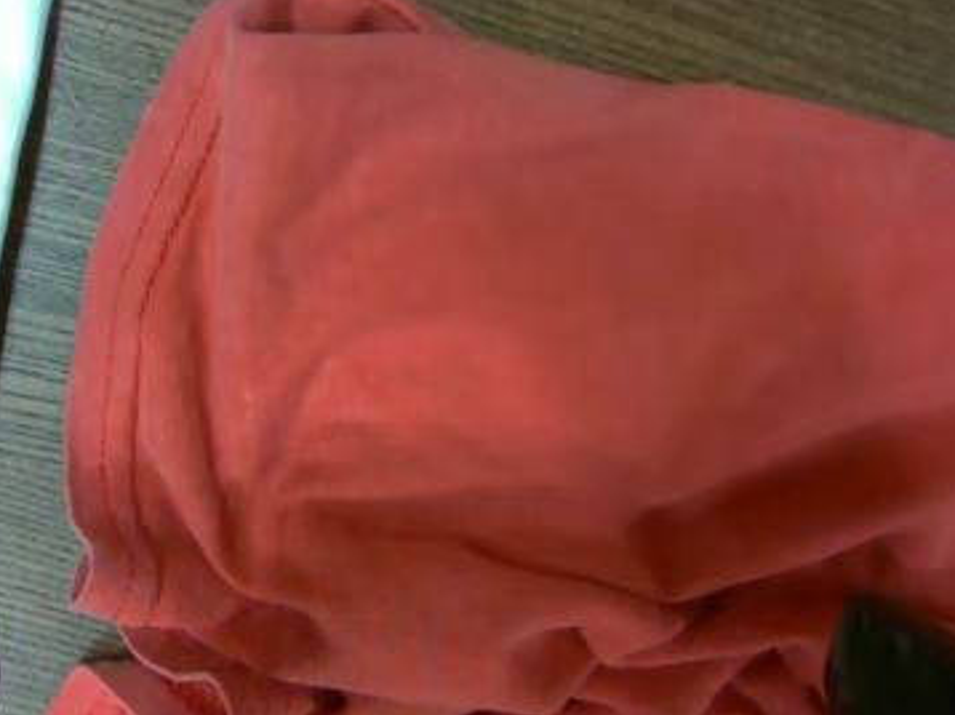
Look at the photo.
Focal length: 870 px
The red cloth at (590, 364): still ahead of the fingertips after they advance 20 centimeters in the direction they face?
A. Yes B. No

B

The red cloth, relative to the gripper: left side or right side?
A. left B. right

B

